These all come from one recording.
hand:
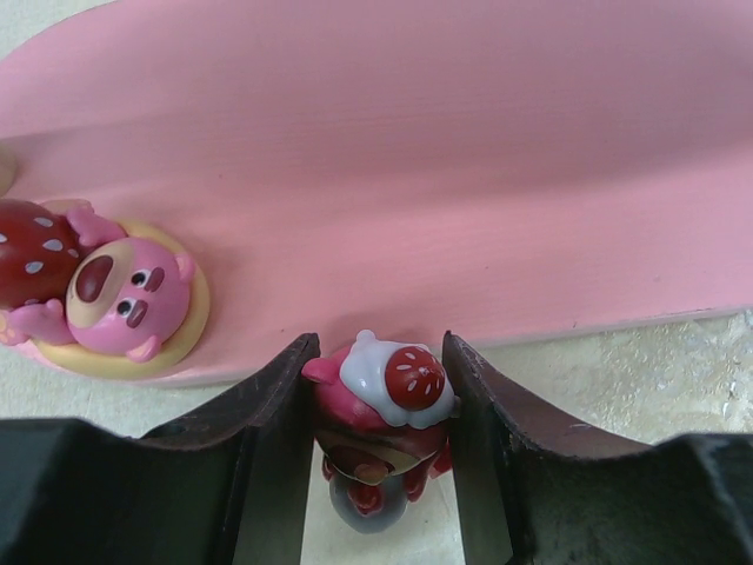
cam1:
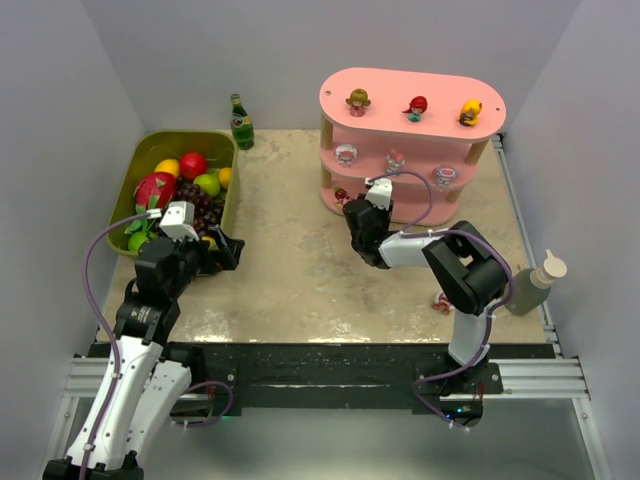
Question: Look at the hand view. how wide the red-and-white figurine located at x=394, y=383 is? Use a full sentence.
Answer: The estimated width of the red-and-white figurine located at x=394, y=383 is 3.6 centimetres.

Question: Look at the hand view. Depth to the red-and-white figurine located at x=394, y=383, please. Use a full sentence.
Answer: The red-and-white figurine located at x=394, y=383 has a depth from the camera of 10.8 centimetres.

